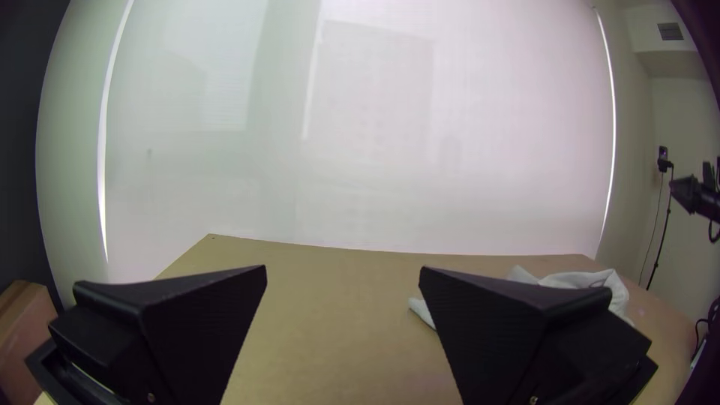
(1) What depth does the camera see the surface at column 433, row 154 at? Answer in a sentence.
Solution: From the lens, the surface at column 433, row 154 is about 0.568 meters away.
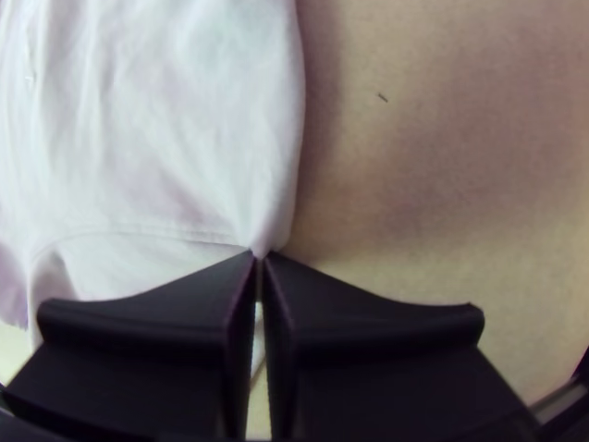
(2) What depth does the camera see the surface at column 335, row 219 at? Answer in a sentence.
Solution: From the lens, the surface at column 335, row 219 is about 0.108 meters away.
